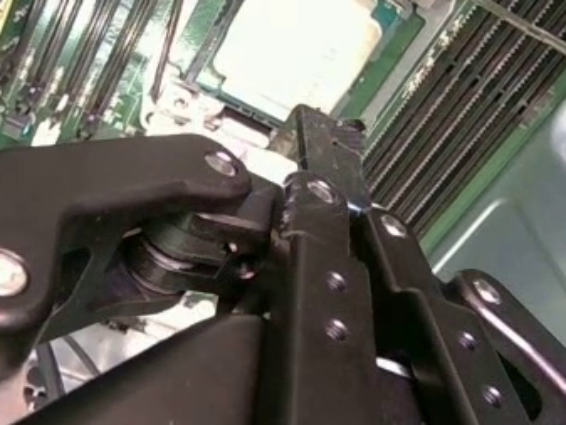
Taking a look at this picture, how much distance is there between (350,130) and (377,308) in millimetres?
64

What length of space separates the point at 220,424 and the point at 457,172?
0.185 meters

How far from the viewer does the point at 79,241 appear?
0.292ft

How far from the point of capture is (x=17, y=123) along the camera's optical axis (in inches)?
8.01

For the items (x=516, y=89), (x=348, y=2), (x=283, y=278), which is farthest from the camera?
(x=516, y=89)

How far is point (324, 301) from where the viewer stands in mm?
90

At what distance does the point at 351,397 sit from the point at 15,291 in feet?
0.124

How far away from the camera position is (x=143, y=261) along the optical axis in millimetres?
107

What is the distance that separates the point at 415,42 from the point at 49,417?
0.178 meters

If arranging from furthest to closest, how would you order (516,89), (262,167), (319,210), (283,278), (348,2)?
(516,89) > (348,2) > (262,167) > (319,210) > (283,278)

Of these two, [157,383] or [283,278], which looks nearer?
[157,383]

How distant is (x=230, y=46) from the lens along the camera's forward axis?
0.666 ft

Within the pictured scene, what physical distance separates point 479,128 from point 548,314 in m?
0.066

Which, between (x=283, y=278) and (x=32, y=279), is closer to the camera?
(x=32, y=279)

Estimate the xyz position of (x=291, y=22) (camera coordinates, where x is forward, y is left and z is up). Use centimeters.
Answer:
(19.9, -0.2, 5.8)

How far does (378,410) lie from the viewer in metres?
0.075

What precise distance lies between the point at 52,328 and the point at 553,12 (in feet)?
0.589

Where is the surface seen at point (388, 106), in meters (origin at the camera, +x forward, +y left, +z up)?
(0.225, -0.036, 0.036)

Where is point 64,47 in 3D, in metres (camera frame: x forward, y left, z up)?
(0.205, 0.069, 0.052)

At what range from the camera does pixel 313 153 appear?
0.145 metres

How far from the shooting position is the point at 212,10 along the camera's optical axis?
0.202 metres

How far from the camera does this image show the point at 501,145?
0.232 meters

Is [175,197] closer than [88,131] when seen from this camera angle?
Yes
